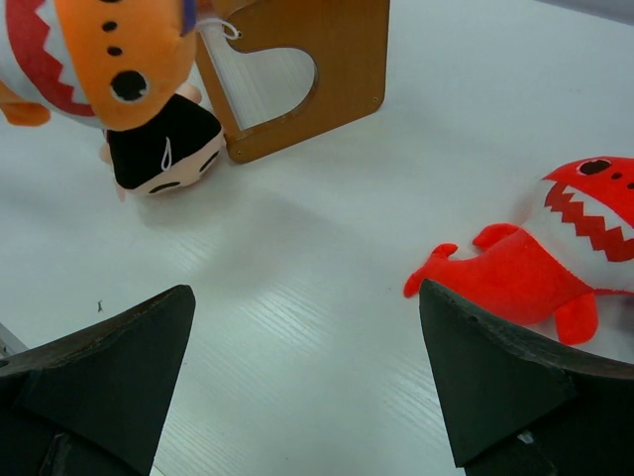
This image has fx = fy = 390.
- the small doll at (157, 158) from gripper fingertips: 28.6 centimeters.
